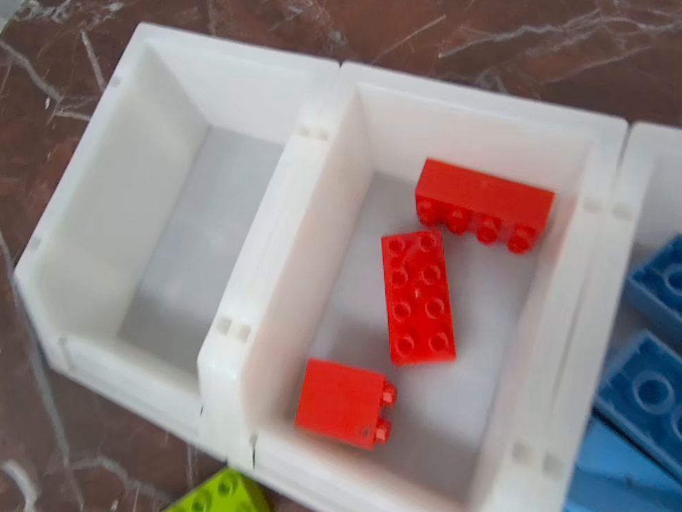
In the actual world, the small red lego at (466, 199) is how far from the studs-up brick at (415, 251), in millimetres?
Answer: About 35 millimetres apart.
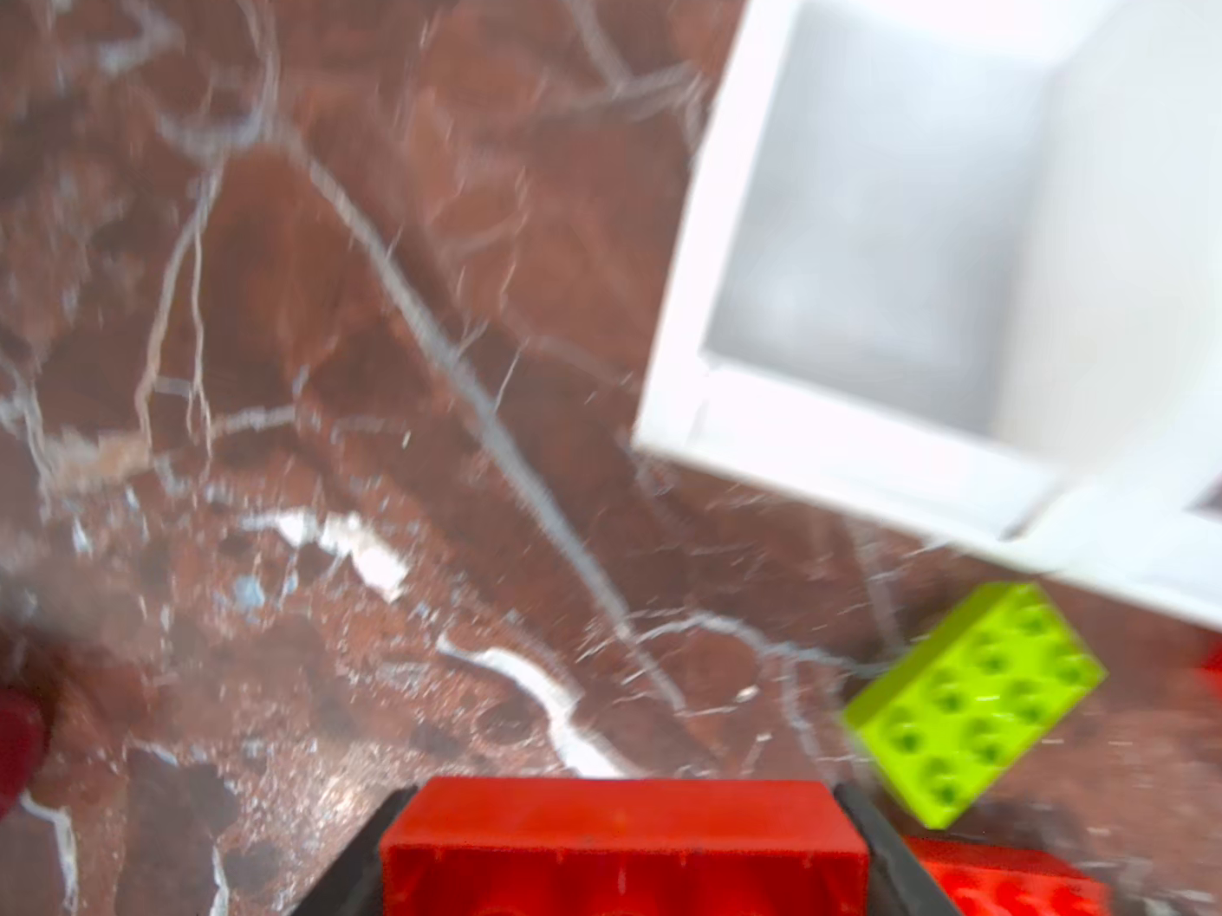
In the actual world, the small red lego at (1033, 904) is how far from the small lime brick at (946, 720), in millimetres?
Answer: About 48 millimetres apart.
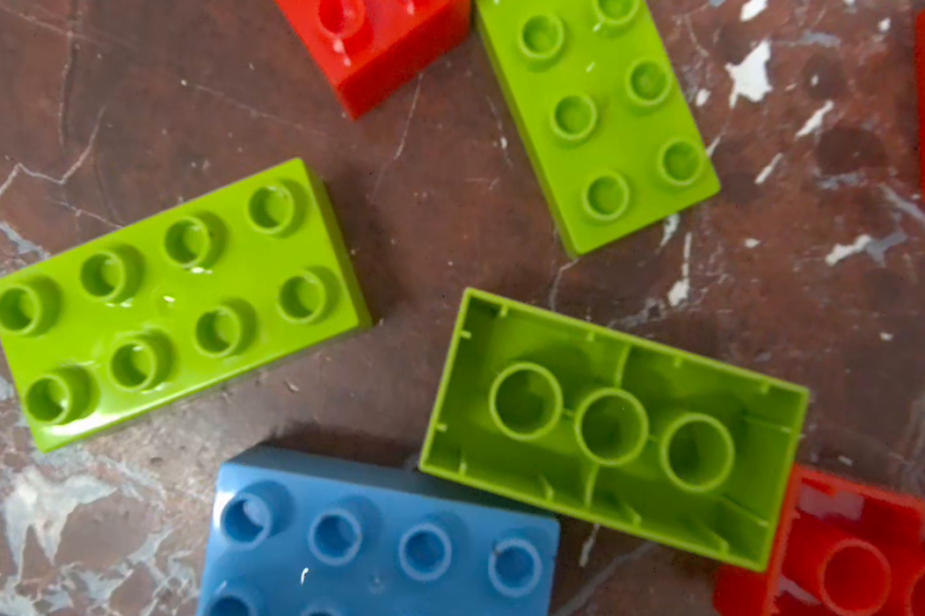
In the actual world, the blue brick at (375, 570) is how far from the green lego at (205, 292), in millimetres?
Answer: About 57 millimetres apart.
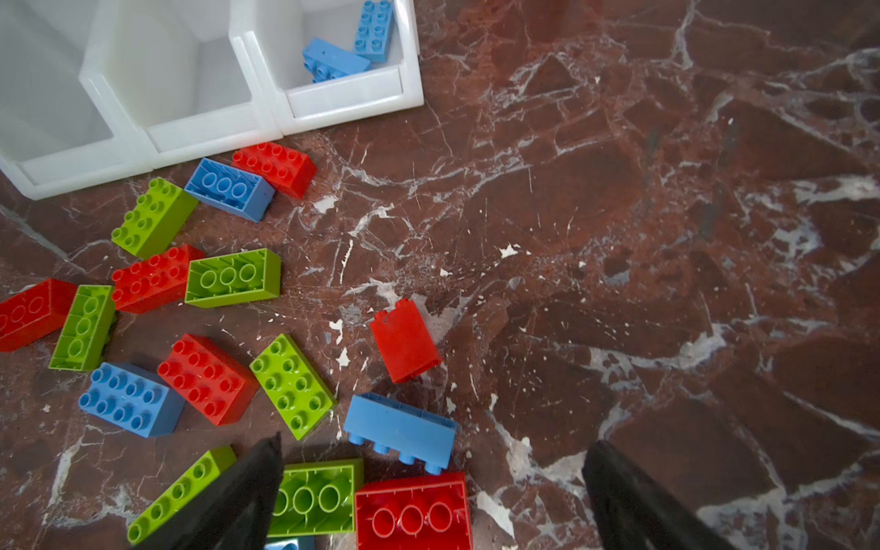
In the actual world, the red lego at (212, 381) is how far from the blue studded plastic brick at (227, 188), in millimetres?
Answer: About 143 millimetres apart.
